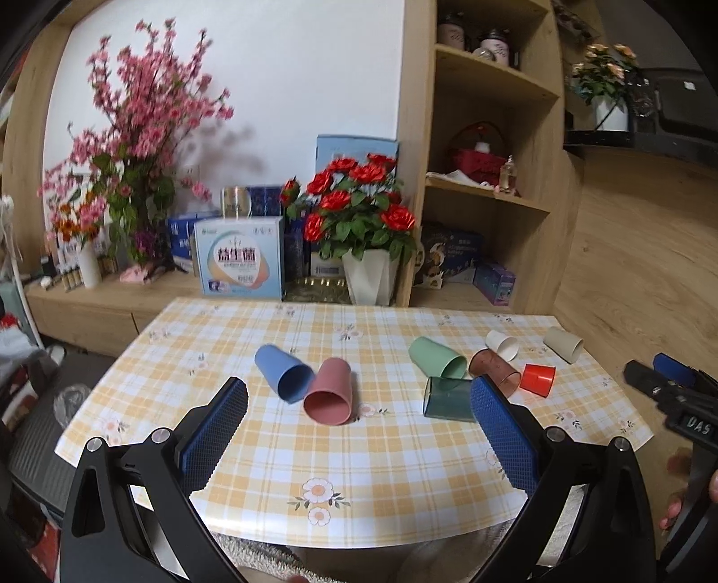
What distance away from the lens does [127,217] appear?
0.759m

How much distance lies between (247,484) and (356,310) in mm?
516

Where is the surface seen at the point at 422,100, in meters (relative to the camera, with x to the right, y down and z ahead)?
(0.160, -0.480, 0.533)

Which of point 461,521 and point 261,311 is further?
point 261,311

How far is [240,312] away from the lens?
670 mm

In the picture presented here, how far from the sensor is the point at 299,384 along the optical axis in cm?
44.7

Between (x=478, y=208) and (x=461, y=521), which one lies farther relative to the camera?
(x=478, y=208)

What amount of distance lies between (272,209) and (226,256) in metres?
0.205

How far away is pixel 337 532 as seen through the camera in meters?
0.232

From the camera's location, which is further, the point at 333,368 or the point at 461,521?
the point at 333,368

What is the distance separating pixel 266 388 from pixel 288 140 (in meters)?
0.847

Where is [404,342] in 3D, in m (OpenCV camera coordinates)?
(0.105, 0.099, 0.606)

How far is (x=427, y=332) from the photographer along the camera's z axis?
65.4cm

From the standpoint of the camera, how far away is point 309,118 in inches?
32.70

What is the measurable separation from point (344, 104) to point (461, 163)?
45.9 centimetres

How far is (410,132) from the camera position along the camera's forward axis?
66.4 cm

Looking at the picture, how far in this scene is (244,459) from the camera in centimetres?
31.0
